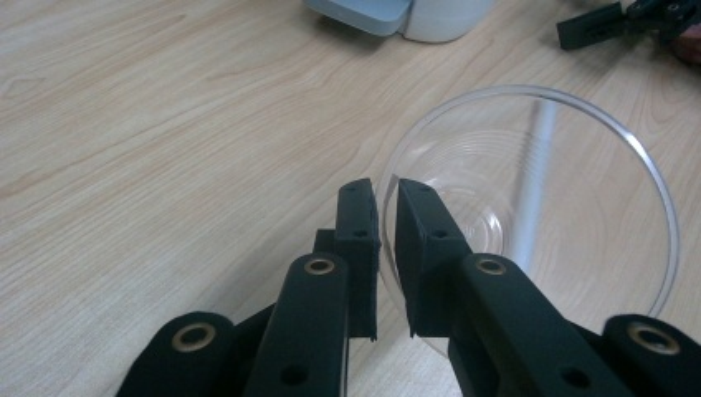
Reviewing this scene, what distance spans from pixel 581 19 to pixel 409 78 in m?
0.14

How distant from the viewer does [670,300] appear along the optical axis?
0.19 meters

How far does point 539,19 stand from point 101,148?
33.7 centimetres

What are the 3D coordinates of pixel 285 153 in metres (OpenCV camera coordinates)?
(-0.036, -0.026, 0.199)

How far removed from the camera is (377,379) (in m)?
0.15

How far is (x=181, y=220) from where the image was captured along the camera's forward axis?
0.17 meters

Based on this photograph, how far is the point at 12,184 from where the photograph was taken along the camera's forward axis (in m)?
0.17

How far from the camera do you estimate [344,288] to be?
2.66 inches

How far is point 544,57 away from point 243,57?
0.23m

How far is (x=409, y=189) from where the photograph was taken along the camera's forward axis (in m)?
0.11

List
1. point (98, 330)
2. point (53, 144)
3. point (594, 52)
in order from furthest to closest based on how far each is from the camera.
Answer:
point (594, 52) → point (53, 144) → point (98, 330)

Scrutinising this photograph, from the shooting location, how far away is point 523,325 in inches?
2.25

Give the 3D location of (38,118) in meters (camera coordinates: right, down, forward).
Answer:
(-0.163, -0.042, 0.186)

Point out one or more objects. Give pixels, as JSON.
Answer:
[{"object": "clear plastic cup", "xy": [579, 240]}]

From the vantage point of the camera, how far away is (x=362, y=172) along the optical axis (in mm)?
200

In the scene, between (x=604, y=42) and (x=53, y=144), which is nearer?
(x=53, y=144)

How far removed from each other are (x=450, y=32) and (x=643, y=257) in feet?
0.61

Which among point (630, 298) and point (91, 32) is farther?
point (91, 32)
